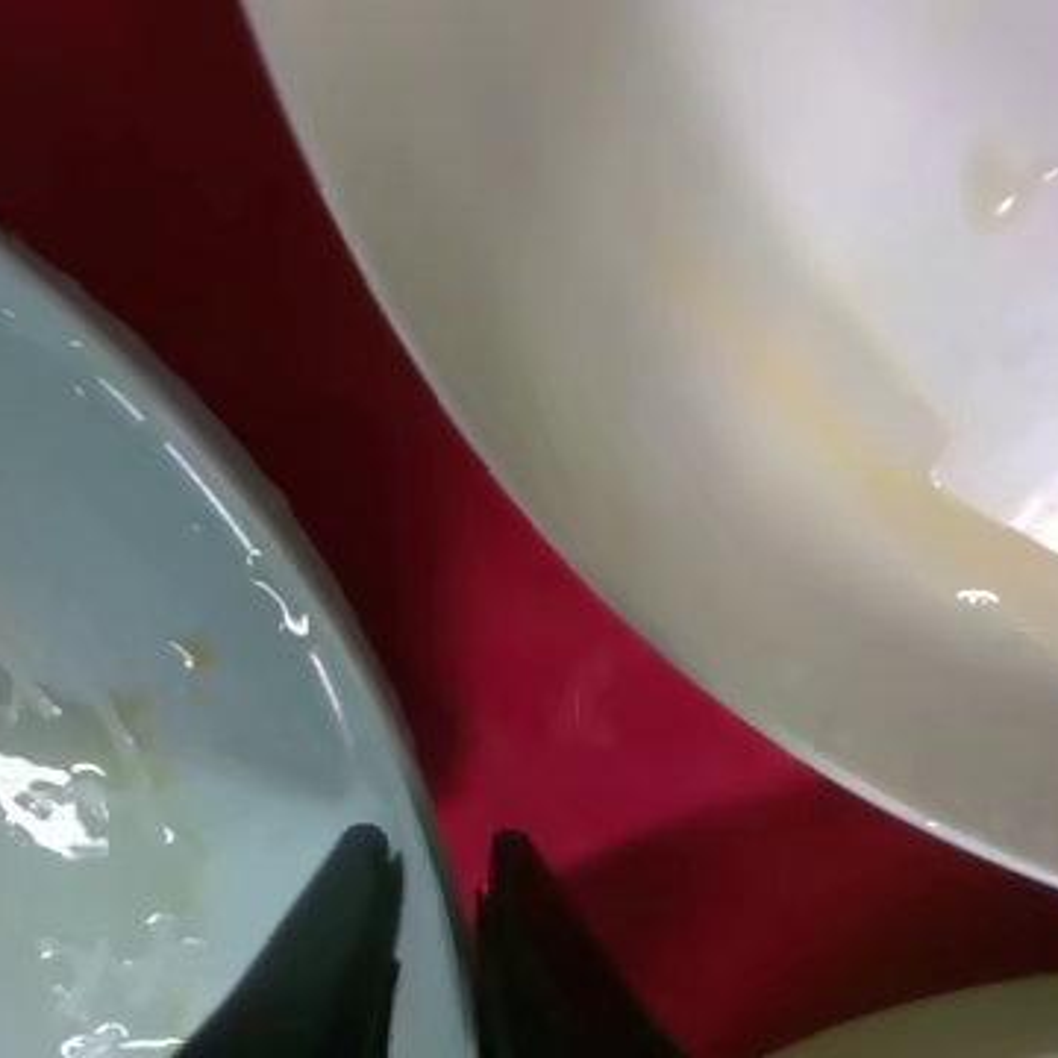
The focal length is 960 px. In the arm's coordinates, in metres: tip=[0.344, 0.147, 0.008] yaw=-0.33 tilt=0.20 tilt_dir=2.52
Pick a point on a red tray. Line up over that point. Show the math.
Red tray: at (586, 677)
Going straight down, the gripper lands at: (446, 809)
Error right in the picture ≈ 0.014 m
Error up in the picture ≈ 0.017 m
Picture right, in the arm's axes = (cos(yaw), sin(yaw)) = (cos(-0.33), sin(-0.33)) = (0.946, -0.324)
Picture up, in the arm's axes = (-sin(yaw), cos(yaw)) = (0.324, 0.946)
Move = error right × picture right + error up × picture up = 0.014 × (0.946, -0.324) + 0.017 × (0.324, 0.946) = (0.019, 0.012) m
Target = tip + move = (0.344, 0.147) + (0.019, 0.012) = (0.363, 0.159) m
Distance to move = √(0.019² + 0.012²) = 0.022 m
Lined up before moving (within 0.02 m)? 0.022 ≥ 0.02, so no
